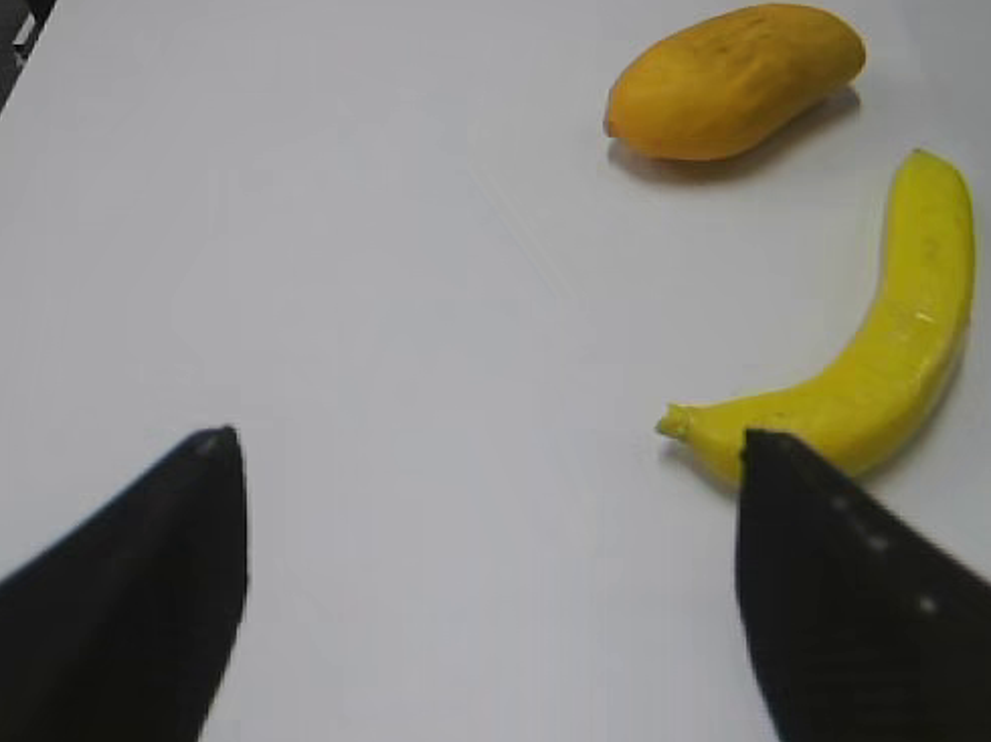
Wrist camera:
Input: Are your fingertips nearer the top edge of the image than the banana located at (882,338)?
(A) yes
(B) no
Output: B
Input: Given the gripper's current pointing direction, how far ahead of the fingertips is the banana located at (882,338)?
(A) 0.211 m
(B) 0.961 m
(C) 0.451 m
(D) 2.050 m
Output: A
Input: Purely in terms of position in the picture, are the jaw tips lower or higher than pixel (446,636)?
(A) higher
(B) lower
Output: A
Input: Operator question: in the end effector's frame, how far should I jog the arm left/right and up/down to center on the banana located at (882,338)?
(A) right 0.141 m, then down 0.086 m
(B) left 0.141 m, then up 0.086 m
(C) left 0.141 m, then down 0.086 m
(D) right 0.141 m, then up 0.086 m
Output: A
